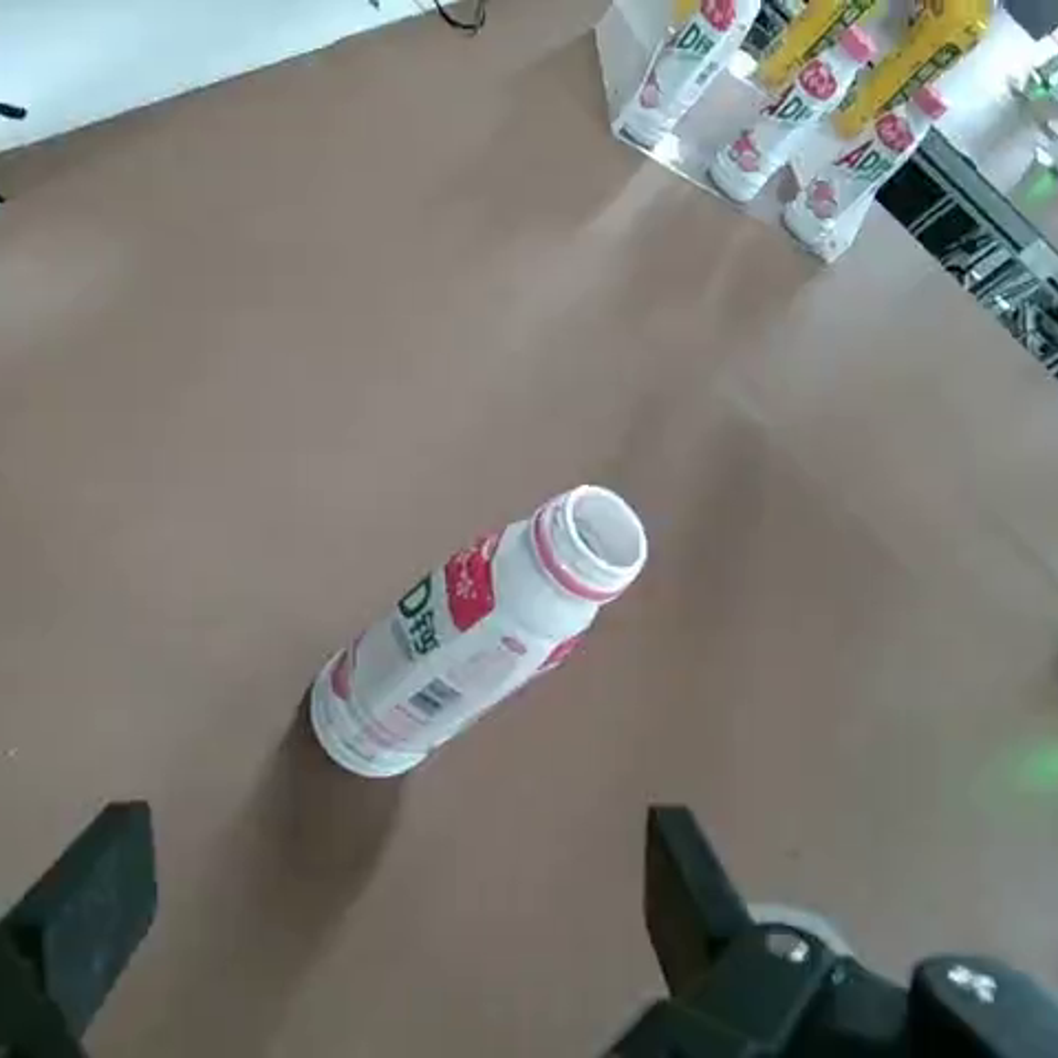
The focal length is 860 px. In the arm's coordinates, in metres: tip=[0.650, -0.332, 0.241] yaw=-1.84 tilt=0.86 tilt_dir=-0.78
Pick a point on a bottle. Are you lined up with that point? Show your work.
Bottle: at (499, 616)
Where the gripper would land if it went straight down: (134, 976)
Gap right in the image: about 0.075 m
Gap up in the image: about 0.106 m
Image right, in the arm's axes = (cos(yaw), sin(yaw)) = (cos(-1.84), sin(-1.84)) = (-0.266, -0.964)
Image up, in the arm's axes = (-sin(yaw), cos(yaw)) = (0.964, -0.266)
Move = gap right * image right + gap up * image up = 0.075 * (-0.266, -0.964) + 0.106 * (0.964, -0.266) = (0.082, -0.100) m
Goal = tip + move = (0.650, -0.332) + (0.082, -0.100) = (0.732, -0.432) m
Length of the move = sqrt(0.082^2 + (-0.100)^2) = 0.129 m
Lined up (within 0.02 m)? 0.129 >= 0.02, so no
